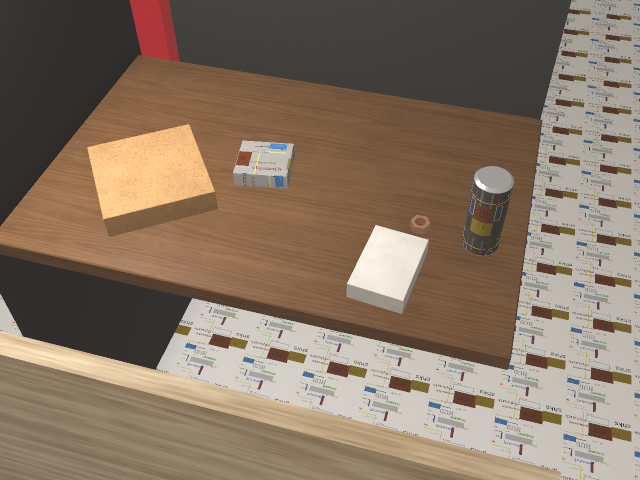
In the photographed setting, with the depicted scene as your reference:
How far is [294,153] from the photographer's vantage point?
3.975 ft

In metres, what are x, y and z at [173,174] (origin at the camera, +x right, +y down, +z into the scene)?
(-0.227, -0.102, 1.133)

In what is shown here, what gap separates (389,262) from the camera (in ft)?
3.338

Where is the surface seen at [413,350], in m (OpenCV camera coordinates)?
(0.238, 0.282, 1.862)

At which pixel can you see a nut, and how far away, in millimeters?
(422, 221), 1104 millimeters

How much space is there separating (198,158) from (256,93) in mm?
241

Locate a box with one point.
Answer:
(387, 269)

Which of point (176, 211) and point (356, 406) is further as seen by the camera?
point (356, 406)

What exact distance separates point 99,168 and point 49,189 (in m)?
0.097

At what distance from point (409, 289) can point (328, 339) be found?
0.918 m

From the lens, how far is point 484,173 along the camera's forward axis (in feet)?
3.235

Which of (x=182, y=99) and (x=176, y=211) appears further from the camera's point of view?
(x=182, y=99)

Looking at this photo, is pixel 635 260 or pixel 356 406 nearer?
pixel 356 406

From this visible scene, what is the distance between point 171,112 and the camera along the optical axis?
4.279 feet

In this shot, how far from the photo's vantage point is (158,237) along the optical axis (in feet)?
3.599

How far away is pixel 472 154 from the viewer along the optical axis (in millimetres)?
1217

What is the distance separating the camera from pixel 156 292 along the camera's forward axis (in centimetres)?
174.3

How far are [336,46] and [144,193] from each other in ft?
1.996

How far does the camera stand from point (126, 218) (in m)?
1.084
